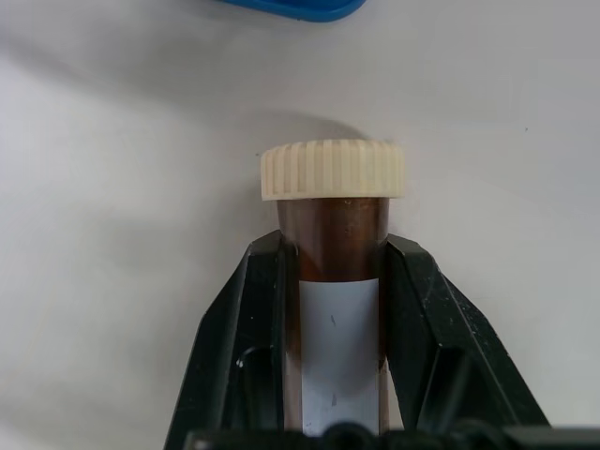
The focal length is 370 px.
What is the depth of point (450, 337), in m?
0.062
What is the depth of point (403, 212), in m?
0.103
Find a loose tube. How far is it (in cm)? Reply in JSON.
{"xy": [334, 262], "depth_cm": 7.8}
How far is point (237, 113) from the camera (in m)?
0.105
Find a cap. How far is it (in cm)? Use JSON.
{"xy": [333, 170], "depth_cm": 7.4}
